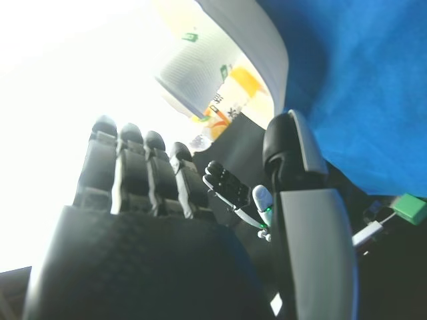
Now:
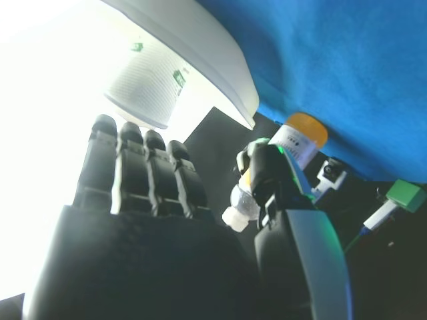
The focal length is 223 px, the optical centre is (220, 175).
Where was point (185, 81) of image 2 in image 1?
[227, 76]
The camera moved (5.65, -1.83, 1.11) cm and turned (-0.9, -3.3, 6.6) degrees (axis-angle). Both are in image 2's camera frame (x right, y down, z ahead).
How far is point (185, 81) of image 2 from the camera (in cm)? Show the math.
In image 1: (227, 76)
Lens distortion: small
With the camera's turn undone = (227, 76) rotated by (0.9, 3.3, -6.6) degrees = (228, 71)
Disparity in x = 228 − 185 = 43 px
Pixels from centre = 228 − 220 = 8 px
Depth = (focal length × move right − pixels from centre × move ahead) / disparity = (223 × 5.65 − 8 × 1.11) / 43 = (1259.95 − 8.88) / 43 = 1251.07 / 43 = 29.1 cm
